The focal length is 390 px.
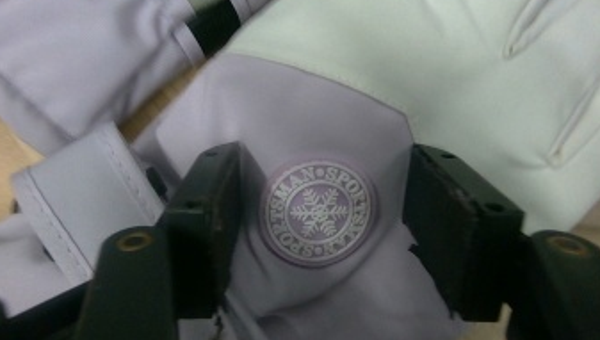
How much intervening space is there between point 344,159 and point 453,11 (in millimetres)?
55

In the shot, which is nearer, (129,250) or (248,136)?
(129,250)

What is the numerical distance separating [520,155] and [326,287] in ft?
0.246

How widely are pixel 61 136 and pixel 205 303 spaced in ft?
0.296

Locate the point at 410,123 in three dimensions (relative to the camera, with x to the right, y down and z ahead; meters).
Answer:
(0.033, -0.014, 0.116)

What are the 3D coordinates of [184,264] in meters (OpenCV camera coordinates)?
(-0.021, 0.017, 0.071)

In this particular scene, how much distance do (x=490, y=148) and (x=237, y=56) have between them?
8.3 cm

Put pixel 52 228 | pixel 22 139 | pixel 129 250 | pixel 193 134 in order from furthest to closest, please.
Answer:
pixel 22 139 > pixel 193 134 > pixel 52 228 > pixel 129 250

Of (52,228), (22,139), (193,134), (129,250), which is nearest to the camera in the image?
(129,250)

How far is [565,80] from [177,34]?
128mm

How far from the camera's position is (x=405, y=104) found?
0.115 m

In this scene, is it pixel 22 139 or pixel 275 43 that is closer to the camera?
pixel 275 43

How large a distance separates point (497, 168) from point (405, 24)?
5.4 cm

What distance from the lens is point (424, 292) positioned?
10.4cm

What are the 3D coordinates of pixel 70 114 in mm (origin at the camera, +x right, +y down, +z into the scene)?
(-77, -19, 126)

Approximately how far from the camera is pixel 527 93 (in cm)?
12.1

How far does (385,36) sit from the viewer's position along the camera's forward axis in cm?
11.1

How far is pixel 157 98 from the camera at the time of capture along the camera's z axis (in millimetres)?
136

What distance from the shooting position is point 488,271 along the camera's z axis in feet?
0.230

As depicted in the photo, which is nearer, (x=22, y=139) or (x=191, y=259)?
(x=191, y=259)

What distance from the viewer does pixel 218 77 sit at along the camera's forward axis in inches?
4.00

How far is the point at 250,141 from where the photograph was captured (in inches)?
4.01

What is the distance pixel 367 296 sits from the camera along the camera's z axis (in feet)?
0.356
